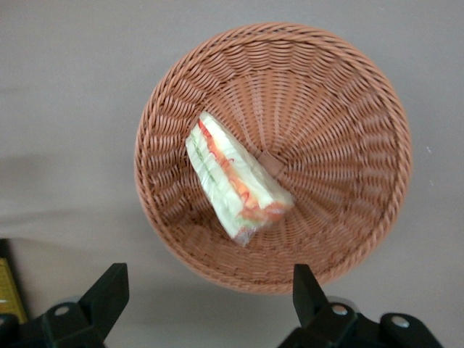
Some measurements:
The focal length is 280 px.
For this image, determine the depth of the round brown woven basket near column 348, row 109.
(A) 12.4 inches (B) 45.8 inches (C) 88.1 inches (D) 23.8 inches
A
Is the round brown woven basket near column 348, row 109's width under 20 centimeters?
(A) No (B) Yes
A
